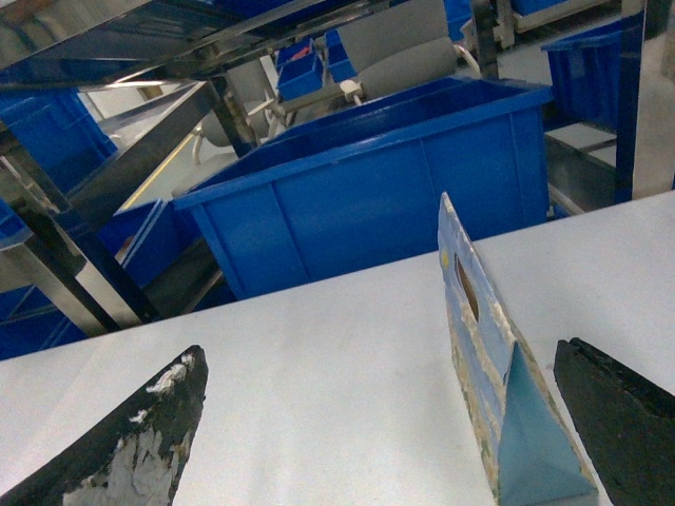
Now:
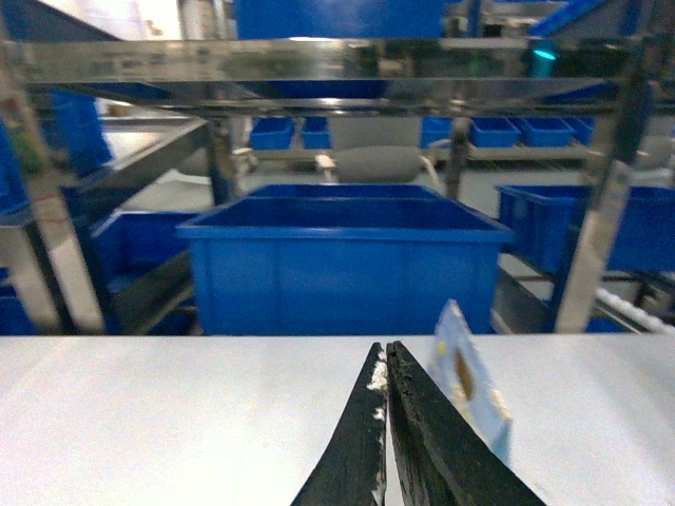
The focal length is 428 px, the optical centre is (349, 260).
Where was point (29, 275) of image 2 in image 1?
[56, 287]
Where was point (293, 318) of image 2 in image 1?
[319, 262]
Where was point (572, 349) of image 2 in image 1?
[655, 213]
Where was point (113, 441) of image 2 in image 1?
hidden
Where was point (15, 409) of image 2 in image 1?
[70, 413]
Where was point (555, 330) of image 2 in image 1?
[633, 196]
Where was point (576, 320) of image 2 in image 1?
[659, 176]
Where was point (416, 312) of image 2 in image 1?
hidden
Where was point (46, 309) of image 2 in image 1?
[86, 313]
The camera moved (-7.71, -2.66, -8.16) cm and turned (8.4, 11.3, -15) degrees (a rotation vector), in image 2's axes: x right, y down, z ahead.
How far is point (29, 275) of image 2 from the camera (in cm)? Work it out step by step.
In image 1: (56, 287)
Lens distortion: small
Corrected for the turn = (56, 287) rotated by (-8.4, -11.3, 15) degrees = (-97, 256)
Shift in x = -97 - 29 = -126 px
Pixels from centre = -97 - 349 = -446 px
Depth = (focal length * move right - pixels from centre * move ahead) / shift = (428 * (-7.71) - (-446) * (-8.16)) / (-126) = (-3299.88 - 3639.36) / (-126) = -6939.24 / (-126) = 55.1 cm
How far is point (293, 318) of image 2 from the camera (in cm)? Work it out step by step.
In image 1: (319, 262)
Lens distortion: small
Corrected for the turn = (319, 262) rotated by (-8.4, -11.3, 15) degrees = (224, 306)
Shift in x = 224 - 293 = -69 px
Pixels from centre = 224 - 349 = -125 px
Depth = (focal length * move right - pixels from centre * move ahead) / shift = (428 * (-7.71) - (-125) * (-8.16)) / (-69) = (-3299.88 - 1020) / (-69) = -4319.88 / (-69) = 62.6 cm
